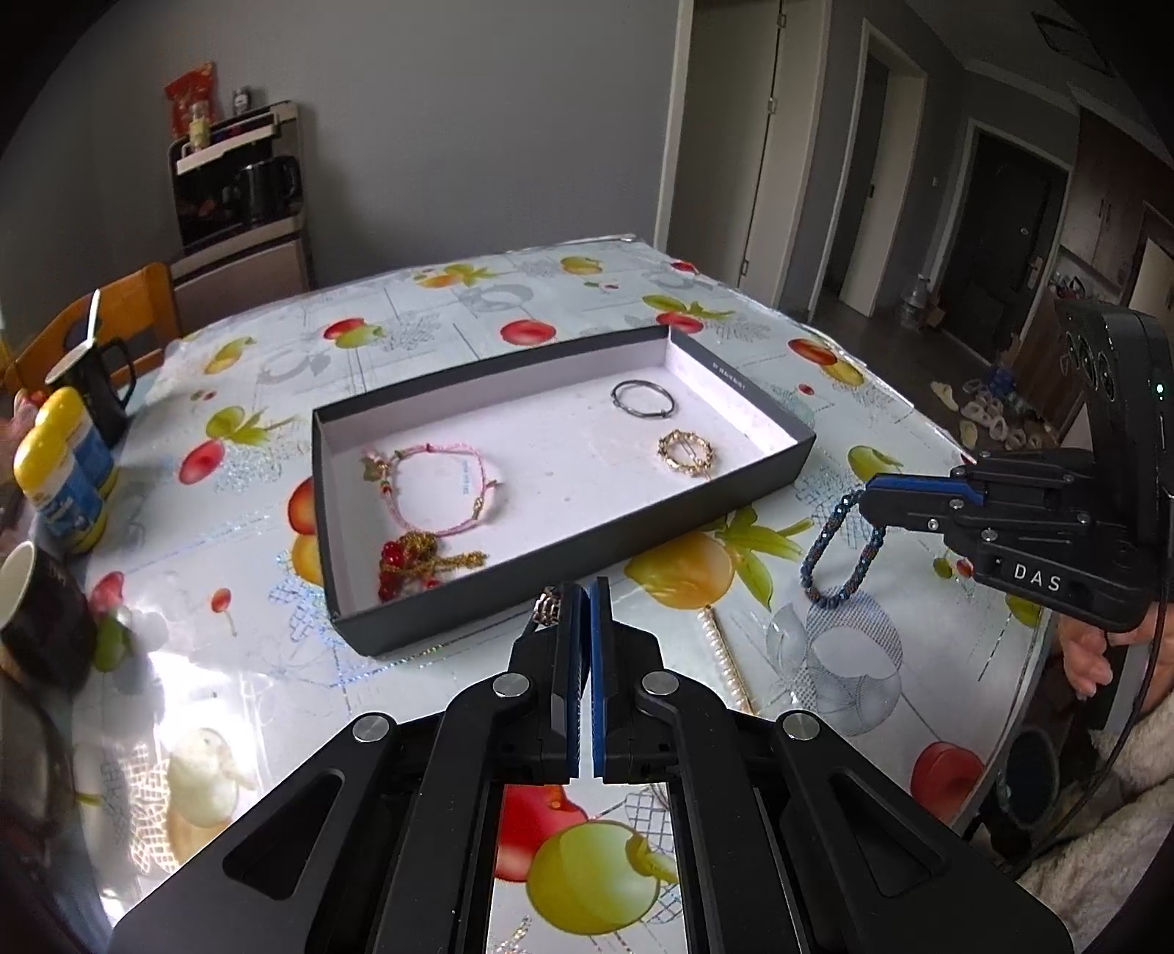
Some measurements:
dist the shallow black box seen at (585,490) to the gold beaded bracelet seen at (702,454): 89 millimeters
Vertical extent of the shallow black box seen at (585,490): 40 millimeters
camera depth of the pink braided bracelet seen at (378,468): 272 millimeters
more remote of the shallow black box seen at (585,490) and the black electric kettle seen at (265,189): the black electric kettle
